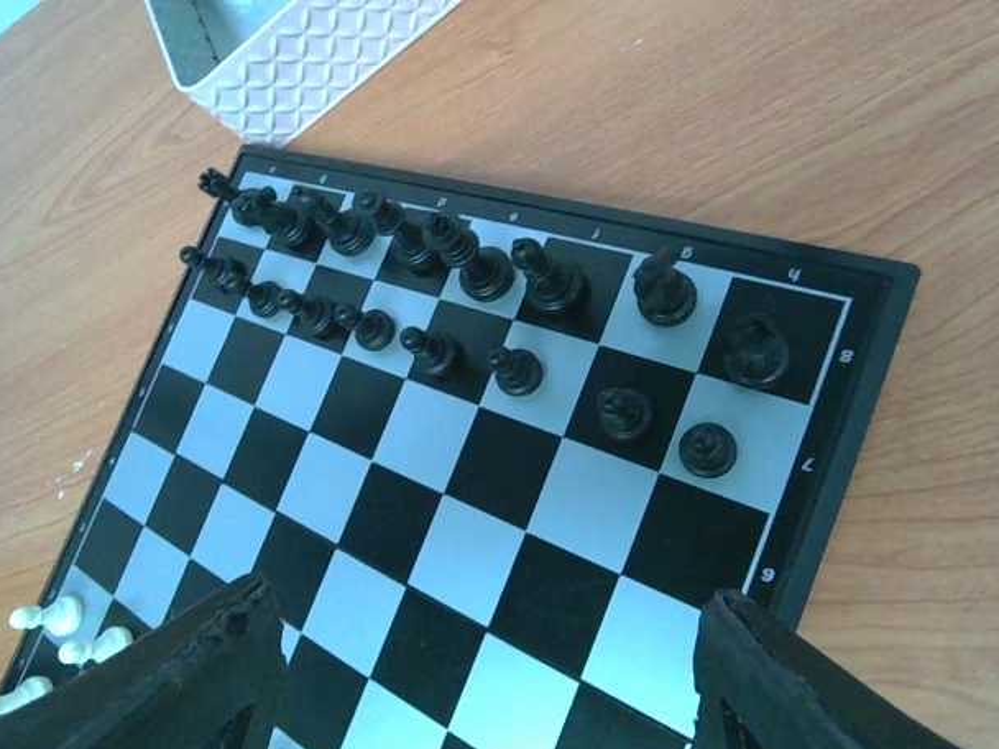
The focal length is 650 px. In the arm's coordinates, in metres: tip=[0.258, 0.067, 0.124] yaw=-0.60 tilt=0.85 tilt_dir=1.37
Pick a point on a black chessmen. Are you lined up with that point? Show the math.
Black chessmen: at (667, 296)
Spot straight below the gripper: (636, 593)
Error right in the picture ≈ 0.017 m
Error up in the picture ≈ 0.081 m
Picture right, in the arm's axes = (cos(yaw), sin(yaw)) = (cos(-0.60), sin(-0.60)) = (0.825, -0.565)
Picture up, in the arm's axes = (-sin(yaw), cos(yaw)) = (0.565, 0.825)
Move = error right · picture right + error up · picture up = 0.017 · (0.825, -0.565) + 0.081 · (0.565, 0.825) = (0.060, 0.057) m
New position = tip + move = (0.258, 0.067) + (0.060, 0.057) = (0.318, 0.124) m
Distance to move = √(0.060² + 0.057²) = 0.083 m
Lined up (within 0.02 m)? 0.083 ≥ 0.02, so no
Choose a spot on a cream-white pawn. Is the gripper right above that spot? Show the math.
Cream-white pawn: at (61, 616)
Spot straight below the gripper: (636, 593)
Error right in the picture ≈ -0.238 m
Error up in the picture ≈ -0.012 m
Picture right, in the arm's axes = (cos(yaw), sin(yaw)) = (cos(-0.60), sin(-0.60)) = (0.825, -0.565)
Picture up, in the arm's axes = (-sin(yaw), cos(yaw)) = (0.565, 0.825)
Move = error right · picture right + error up · picture up = -0.238 · (0.825, -0.565) + (-0.012) · (0.565, 0.825) = (-0.203, 0.125) m
New position = tip + move = (0.258, 0.067) + (-0.203, 0.125) = (0.055, 0.192) m
Distance to move = √((-0.203)² + 0.125²) = 0.238 m
Lined up (within 0.02 m)? 0.238 ≥ 0.02, so no
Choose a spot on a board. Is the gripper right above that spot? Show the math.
Board: at (492, 570)
Spot straight below the gripper: (636, 593)
Error right in the picture ≈ -0.044 m
Error up in the picture ≈ 0.006 m
Picture right, in the arm's axes = (cos(yaw), sin(yaw)) = (cos(-0.60), sin(-0.60)) = (0.825, -0.565)
Picture up, in the arm's axes = (-sin(yaw), cos(yaw)) = (0.565, 0.825)
Move = error right · picture right + error up · picture up = -0.044 · (0.825, -0.565) + 0.006 · (0.565, 0.825) = (-0.033, 0.030) m
New position = tip + move = (0.258, 0.067) + (-0.033, 0.030) = (0.225, 0.097) m
Distance to move = √((-0.033)² + 0.030²) = 0.045 m
Lined up (within 0.02 m)? 0.045 ≥ 0.02, so no
